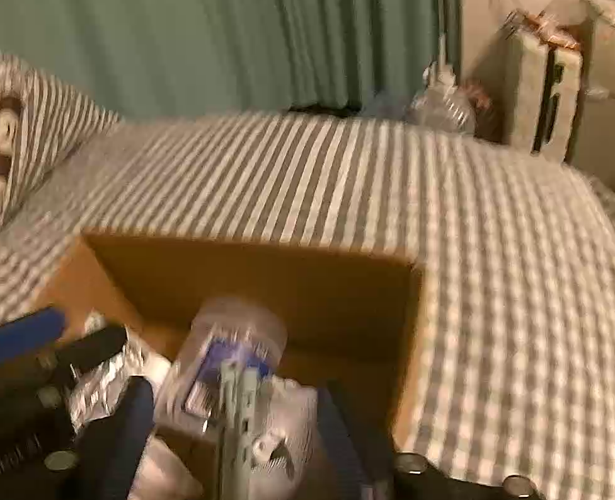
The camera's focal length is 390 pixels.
> The surface at (511, 459) is how far from the surface at (107, 175)?
Around 538 millimetres, point to point.
> how far apart the surface at (193, 366) and the surface at (241, 38)
I'd say 1583 millimetres.
> Work out which of the surface at (107, 175) and the surface at (511, 459) is closer to the camera.
The closer one is the surface at (511, 459).
> what is distance of the surface at (464, 190) to the camera
Close to 358 millimetres.
> How far does the surface at (148, 463) sit from the surface at (464, 190)?
Just about 347 millimetres.
